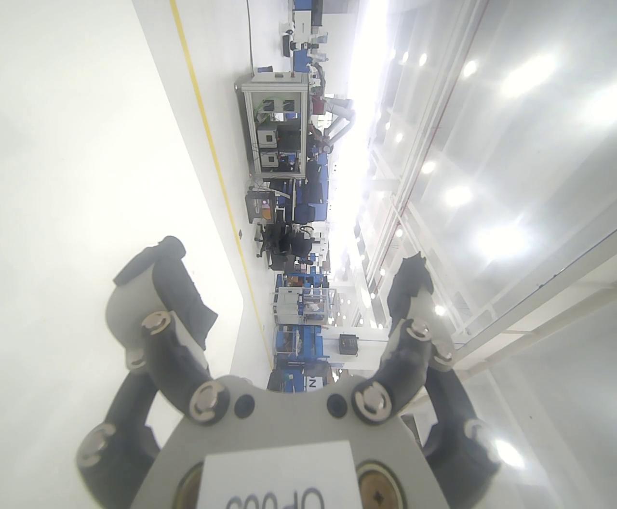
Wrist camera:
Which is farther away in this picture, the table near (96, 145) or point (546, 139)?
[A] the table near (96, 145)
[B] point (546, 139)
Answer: B
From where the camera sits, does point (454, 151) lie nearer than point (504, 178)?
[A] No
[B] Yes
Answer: A
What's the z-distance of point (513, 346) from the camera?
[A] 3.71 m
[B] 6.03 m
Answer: A
